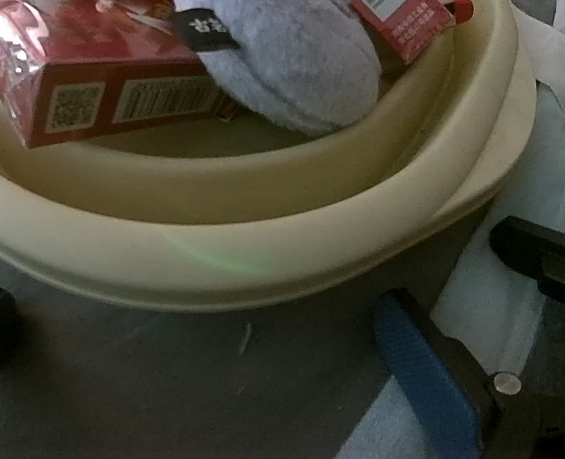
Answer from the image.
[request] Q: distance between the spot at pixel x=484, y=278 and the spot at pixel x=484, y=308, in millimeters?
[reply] approximately 10 millimeters
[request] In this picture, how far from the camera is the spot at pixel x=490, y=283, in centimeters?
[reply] approximately 12.6 centimeters
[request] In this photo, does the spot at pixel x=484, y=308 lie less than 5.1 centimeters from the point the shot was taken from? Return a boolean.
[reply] false
